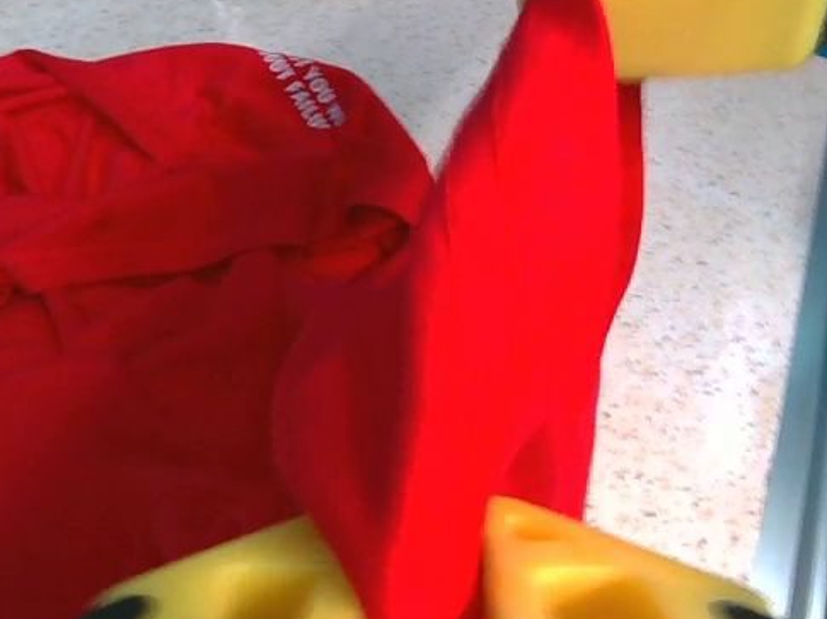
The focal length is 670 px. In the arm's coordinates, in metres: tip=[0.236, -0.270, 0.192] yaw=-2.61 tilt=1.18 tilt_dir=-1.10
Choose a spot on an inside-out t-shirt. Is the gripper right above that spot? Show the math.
Inside-out t-shirt: pixel (133, 306)
Where the gripper would land: (431, 531)
Gap right in the image: about -0.107 m
Gap up in the image: about 0.138 m
Image right, in the arm's axes = (cos(yaw), sin(yaw)) = (cos(-2.61), sin(-2.61)) = (-0.862, -0.507)
Image up, in the arm's axes = (-sin(yaw), cos(yaw)) = (0.507, -0.862)
Move = gap right * image right + gap up * image up = -0.107 * (-0.862, -0.507) + 0.138 * (0.507, -0.862) = (0.162, -0.065) m
New position = tip + move = (0.236, -0.270) + (0.162, -0.065) = (0.398, -0.335) m
Length of the move = sqrt(0.162^2 + (-0.065)^2) = 0.175 m
Lined up (within 0.02 m)? 0.175 >= 0.02, so no
